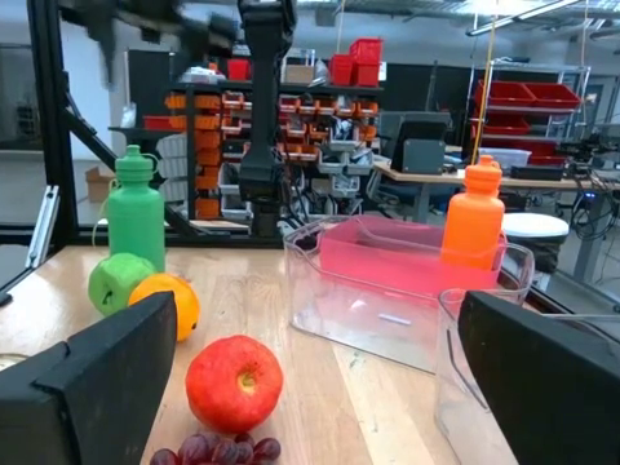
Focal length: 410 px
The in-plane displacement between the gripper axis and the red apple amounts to 2 inches left and 6 inches down.
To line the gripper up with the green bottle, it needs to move 7 inches left.
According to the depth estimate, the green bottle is 20 inches from the camera.
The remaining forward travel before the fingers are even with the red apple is 6 inches.
